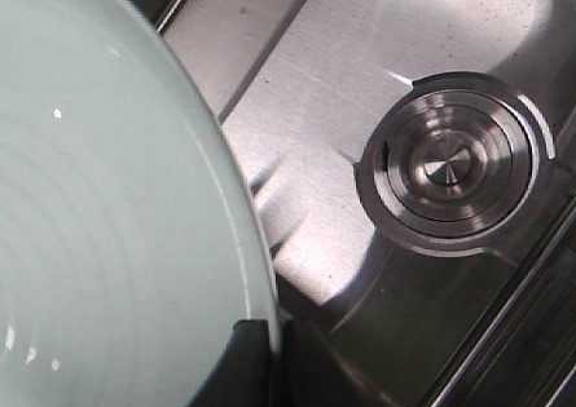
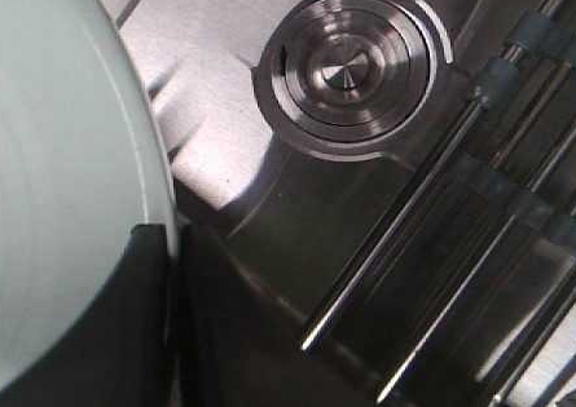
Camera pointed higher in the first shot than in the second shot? yes
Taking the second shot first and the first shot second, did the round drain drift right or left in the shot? right
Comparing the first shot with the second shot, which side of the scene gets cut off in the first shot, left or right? right
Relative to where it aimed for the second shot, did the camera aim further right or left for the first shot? left
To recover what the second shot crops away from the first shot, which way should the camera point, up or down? up
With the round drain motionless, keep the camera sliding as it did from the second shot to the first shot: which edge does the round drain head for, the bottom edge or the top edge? the bottom edge
